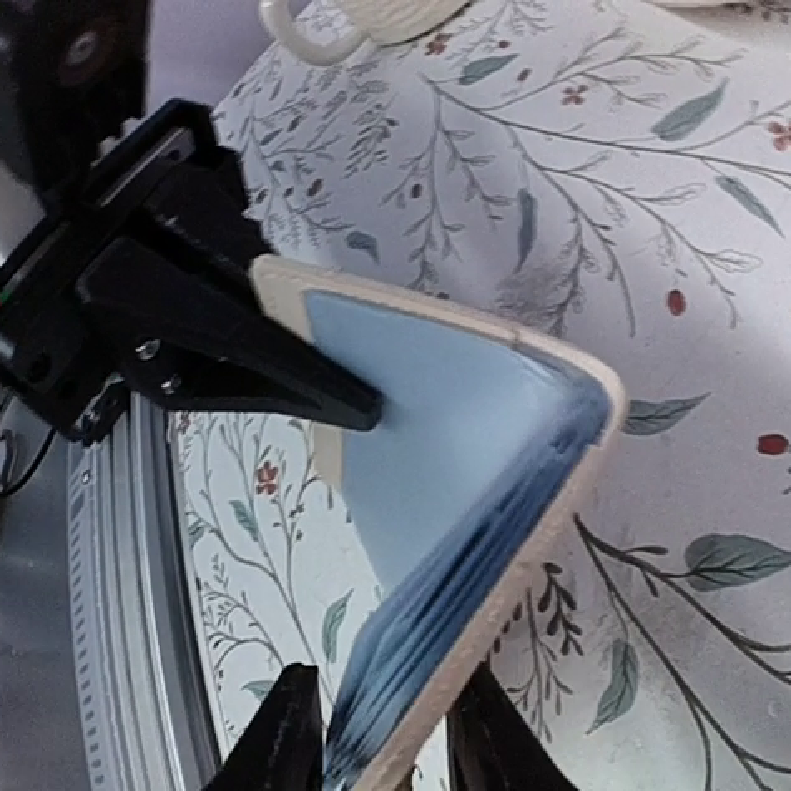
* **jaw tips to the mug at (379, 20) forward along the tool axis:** 268 millimetres
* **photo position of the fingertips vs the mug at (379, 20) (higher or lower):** lower
